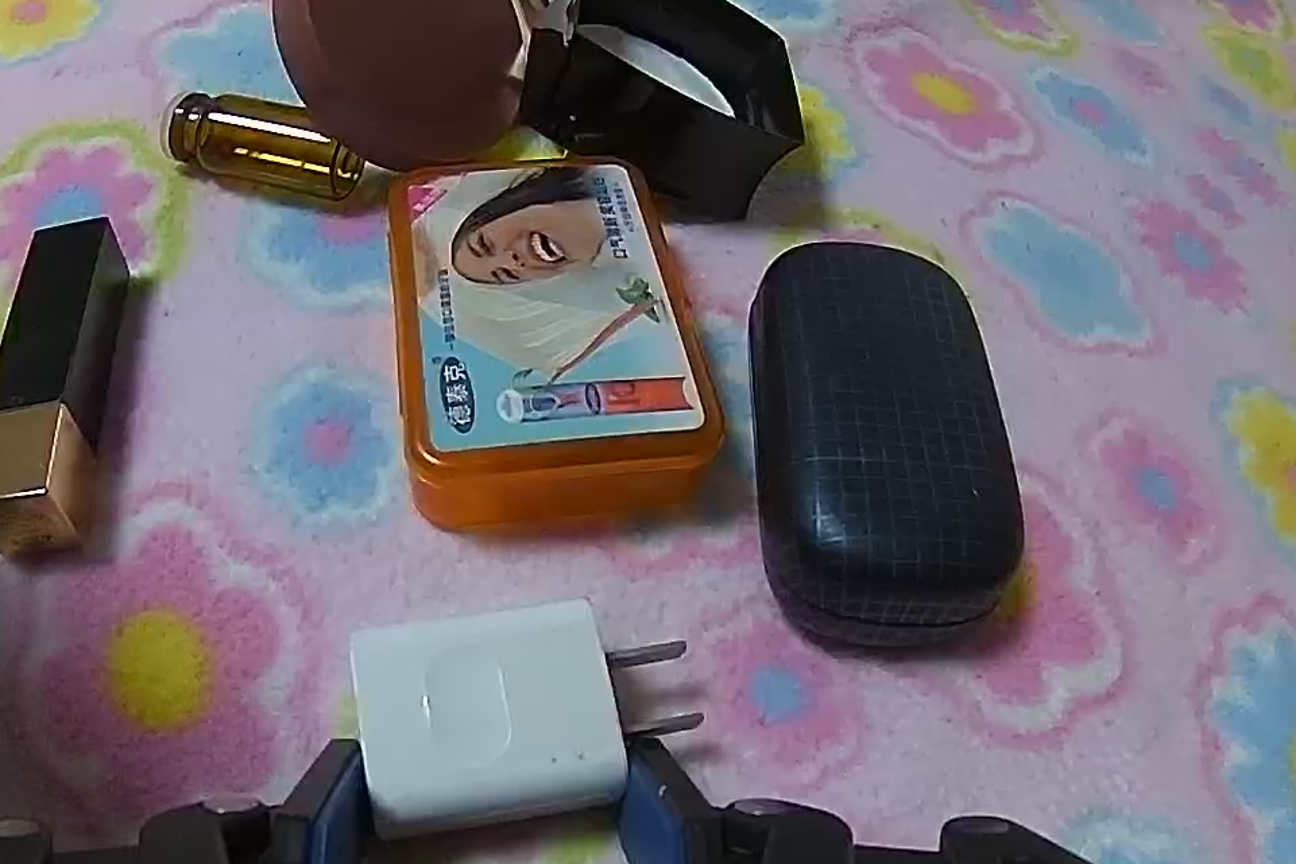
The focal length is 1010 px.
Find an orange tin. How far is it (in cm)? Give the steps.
Location: (552, 330)
Opposite edges: (398, 355), (692, 326)
Size in pixels = sqrt((692 - 398)^2 + (355 - 326)^2) = 295 px
True size: about 5.6 cm
Distance from the camera = focal length * true size / size in pixels = 1010 * 5.6 / 295 = 19.2 cm
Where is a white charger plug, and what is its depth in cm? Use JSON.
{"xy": [483, 713], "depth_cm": 13.5}
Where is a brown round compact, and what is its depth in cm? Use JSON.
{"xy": [395, 27], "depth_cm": 21.8}
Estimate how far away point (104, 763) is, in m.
0.17
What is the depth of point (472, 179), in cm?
21.1
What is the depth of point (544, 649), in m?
0.14
